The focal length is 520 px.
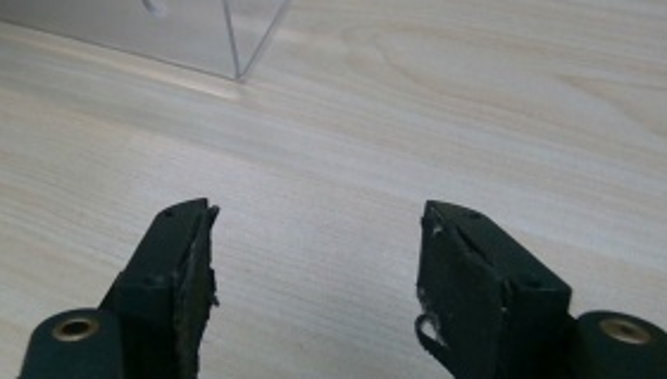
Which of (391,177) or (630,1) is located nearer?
(391,177)

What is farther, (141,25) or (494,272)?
(141,25)

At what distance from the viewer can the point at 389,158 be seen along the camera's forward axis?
18.5 centimetres

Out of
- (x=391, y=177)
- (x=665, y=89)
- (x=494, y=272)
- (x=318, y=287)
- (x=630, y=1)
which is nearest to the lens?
(x=494, y=272)

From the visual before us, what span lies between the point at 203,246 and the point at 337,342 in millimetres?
75

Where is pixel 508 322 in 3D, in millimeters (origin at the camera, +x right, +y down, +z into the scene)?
(23, 18, 72)

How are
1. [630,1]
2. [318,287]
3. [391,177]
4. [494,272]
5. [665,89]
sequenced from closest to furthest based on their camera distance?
[494,272] < [318,287] < [391,177] < [665,89] < [630,1]

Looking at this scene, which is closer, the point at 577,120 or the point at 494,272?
the point at 494,272

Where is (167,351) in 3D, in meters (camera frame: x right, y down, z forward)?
(-0.023, 0.023, 0.070)

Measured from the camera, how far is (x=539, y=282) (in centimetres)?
7.4

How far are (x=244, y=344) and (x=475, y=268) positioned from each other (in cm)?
9.1

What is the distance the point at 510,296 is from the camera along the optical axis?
7.2 cm

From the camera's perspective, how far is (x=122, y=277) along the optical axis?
70 mm

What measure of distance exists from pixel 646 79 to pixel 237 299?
16.9cm

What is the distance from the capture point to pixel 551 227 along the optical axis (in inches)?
6.81

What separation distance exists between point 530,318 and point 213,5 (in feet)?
0.475

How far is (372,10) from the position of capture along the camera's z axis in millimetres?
223

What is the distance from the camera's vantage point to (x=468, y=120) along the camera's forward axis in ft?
0.637

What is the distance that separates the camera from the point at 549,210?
17.6 cm

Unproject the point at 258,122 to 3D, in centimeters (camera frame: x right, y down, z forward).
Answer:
(-2.8, -2.5, 19.2)

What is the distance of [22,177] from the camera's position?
0.584 feet

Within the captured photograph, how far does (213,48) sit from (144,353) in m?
0.143

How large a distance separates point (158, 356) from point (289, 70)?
153mm
